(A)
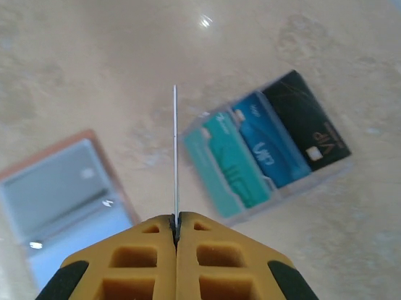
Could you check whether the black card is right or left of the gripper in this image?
Right.

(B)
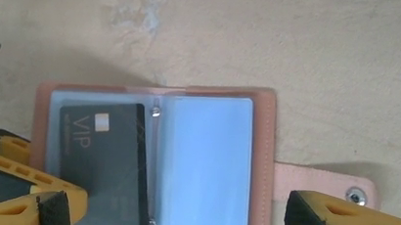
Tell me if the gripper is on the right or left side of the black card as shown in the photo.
Right.

